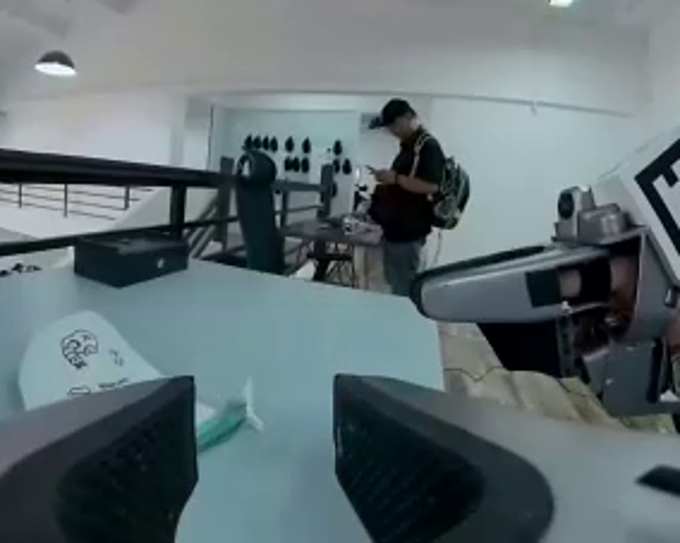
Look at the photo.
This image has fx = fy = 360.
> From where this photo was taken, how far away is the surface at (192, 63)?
Close to 411 cm.
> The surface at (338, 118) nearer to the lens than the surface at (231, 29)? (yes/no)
no
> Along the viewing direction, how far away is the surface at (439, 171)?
216 cm.
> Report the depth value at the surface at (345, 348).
It's about 56 cm away.
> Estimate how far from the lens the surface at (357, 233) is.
218 cm.
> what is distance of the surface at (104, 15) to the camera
It's 386 cm away.
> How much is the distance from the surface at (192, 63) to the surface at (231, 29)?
The distance is about 71 cm.
